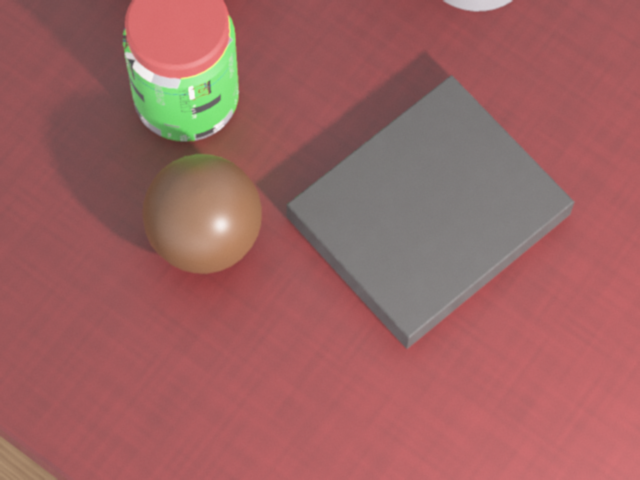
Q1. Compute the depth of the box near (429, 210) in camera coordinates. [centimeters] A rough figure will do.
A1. 109

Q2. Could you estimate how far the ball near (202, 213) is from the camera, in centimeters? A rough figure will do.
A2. 104

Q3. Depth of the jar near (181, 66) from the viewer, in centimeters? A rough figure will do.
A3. 104

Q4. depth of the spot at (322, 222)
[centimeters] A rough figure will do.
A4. 109

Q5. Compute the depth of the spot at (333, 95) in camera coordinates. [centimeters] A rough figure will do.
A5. 114

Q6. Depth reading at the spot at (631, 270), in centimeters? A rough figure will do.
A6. 110

